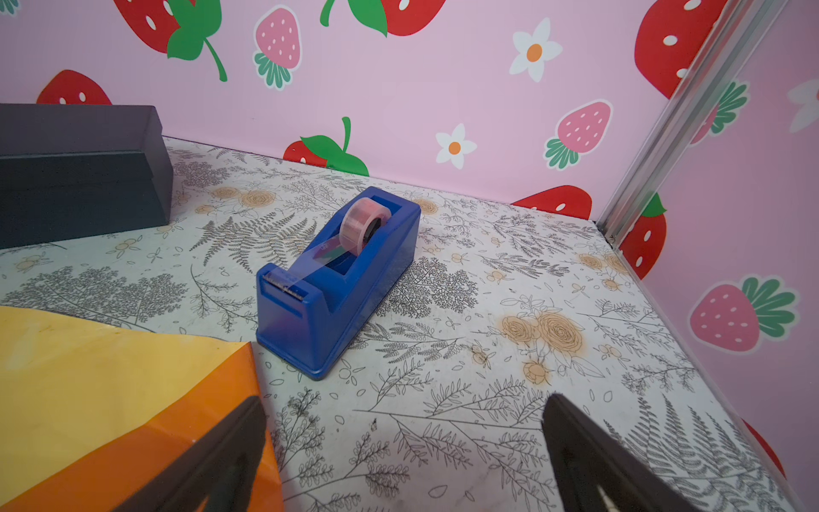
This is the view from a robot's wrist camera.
> If the gripper closed right now aiming at the narrow blue tape dispenser, on which side of the narrow blue tape dispenser, from the camera's view, would the gripper close, left or right? Answer in JSON.
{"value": "right"}
> From the wrist camera's view, which side of the narrow blue tape dispenser faces toward the gripper: right or left? Answer in JSON.
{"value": "right"}
> Which side of the image centre is crowded by the black gift box at [86, 171], right or left? Answer in JSON.
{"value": "left"}
